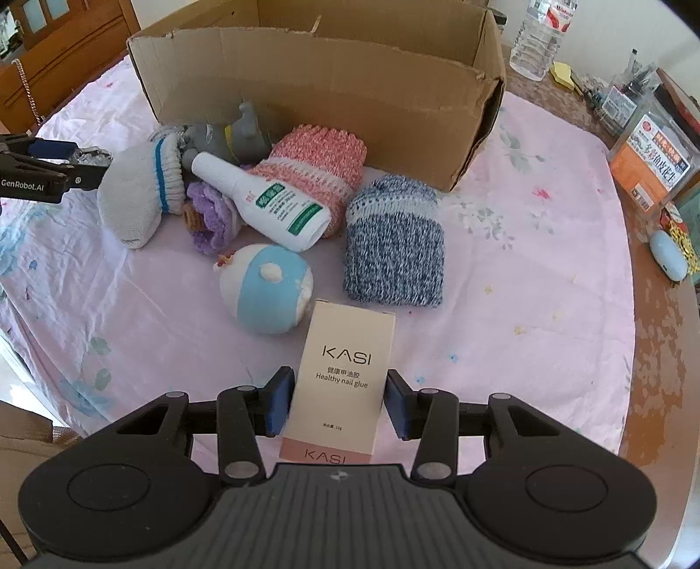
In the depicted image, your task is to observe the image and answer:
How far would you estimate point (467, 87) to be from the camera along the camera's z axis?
0.141 metres

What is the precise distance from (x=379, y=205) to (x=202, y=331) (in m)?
0.123

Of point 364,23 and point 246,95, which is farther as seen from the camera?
point 364,23

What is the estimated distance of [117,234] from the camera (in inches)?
7.07

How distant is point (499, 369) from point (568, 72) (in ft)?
1.916

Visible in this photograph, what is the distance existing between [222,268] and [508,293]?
17.5 cm

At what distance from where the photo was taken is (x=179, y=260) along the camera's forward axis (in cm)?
19.6

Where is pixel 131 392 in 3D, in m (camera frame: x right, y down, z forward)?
(-0.123, 0.055, 0.161)

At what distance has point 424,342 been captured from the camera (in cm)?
18.1

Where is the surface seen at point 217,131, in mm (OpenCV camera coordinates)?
(-85, -118, 195)

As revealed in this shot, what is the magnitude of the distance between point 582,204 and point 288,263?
277mm

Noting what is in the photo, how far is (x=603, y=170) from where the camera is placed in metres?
0.257

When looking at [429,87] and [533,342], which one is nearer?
[429,87]

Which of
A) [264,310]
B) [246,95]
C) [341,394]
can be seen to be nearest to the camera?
[341,394]

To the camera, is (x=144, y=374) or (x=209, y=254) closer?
(x=144, y=374)

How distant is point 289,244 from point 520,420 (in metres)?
0.128

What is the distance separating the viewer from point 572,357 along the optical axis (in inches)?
6.95

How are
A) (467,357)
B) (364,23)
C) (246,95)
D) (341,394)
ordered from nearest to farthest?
1. (341,394)
2. (467,357)
3. (246,95)
4. (364,23)

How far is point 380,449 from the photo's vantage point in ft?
0.509

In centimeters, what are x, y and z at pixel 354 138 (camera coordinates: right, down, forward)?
(1.1, -11.2, 20.5)

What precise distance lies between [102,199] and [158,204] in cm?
4.5

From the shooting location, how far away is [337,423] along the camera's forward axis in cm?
11.9

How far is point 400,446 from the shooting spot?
156 mm
